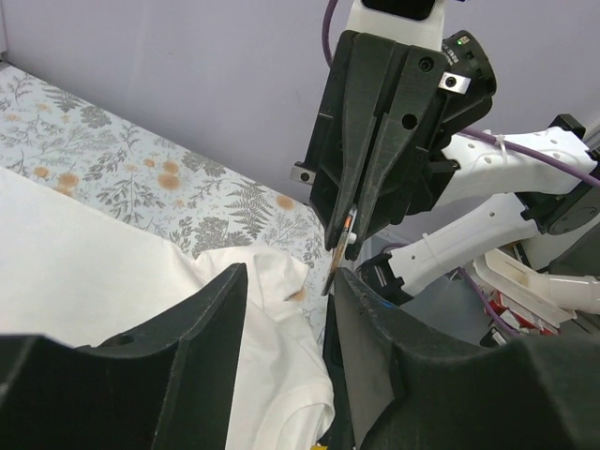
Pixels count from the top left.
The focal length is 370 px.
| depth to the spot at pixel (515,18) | 0.560 metres |
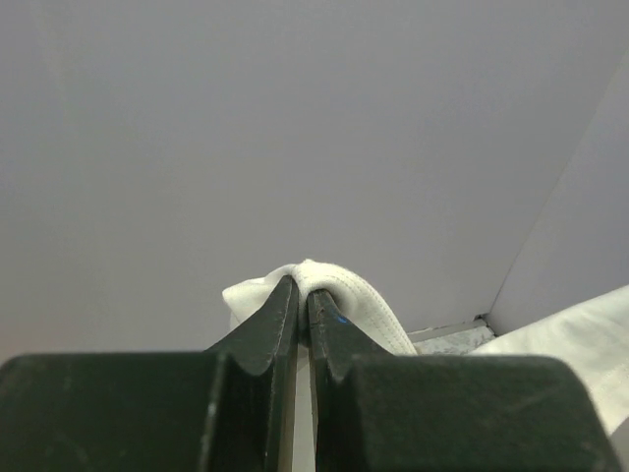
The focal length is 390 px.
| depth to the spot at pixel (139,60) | 0.433 metres |
